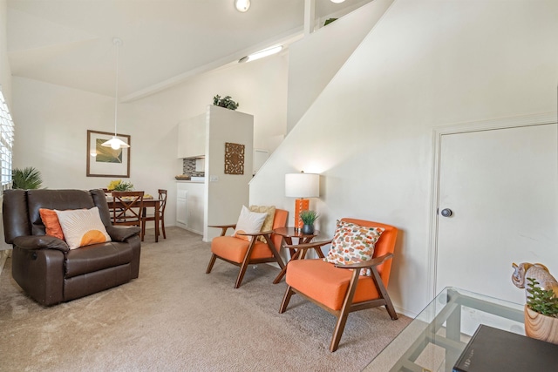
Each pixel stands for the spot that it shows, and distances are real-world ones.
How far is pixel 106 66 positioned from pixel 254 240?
3.87 m

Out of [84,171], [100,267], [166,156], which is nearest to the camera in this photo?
[100,267]

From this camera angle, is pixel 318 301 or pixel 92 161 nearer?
pixel 318 301

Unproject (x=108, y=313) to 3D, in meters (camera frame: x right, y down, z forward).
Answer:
(-1.39, 1.04, 2.12)

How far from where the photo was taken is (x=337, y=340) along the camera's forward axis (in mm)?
1722

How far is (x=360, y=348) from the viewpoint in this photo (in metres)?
1.74

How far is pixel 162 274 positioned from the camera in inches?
119

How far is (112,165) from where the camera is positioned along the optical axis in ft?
16.6

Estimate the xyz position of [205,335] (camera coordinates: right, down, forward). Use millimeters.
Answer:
(-523, 1064, 1846)

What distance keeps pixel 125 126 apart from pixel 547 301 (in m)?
6.13

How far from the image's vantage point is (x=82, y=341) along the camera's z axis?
175 cm

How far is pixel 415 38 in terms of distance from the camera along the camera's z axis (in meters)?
2.16

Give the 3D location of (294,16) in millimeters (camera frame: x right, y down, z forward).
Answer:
(247, -2750, 4207)

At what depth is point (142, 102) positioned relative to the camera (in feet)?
17.8

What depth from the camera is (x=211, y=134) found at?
15.4 ft

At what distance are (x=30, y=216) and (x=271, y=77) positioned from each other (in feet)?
19.1

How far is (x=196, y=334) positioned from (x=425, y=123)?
7.84 feet

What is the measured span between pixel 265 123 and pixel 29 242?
551cm

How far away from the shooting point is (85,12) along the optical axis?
3.31 metres

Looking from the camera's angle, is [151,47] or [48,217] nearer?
[48,217]

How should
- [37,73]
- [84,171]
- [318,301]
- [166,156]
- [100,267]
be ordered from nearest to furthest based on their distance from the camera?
[318,301], [100,267], [37,73], [84,171], [166,156]

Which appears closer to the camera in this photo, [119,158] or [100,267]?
[100,267]

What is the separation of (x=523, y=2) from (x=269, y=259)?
2888 mm
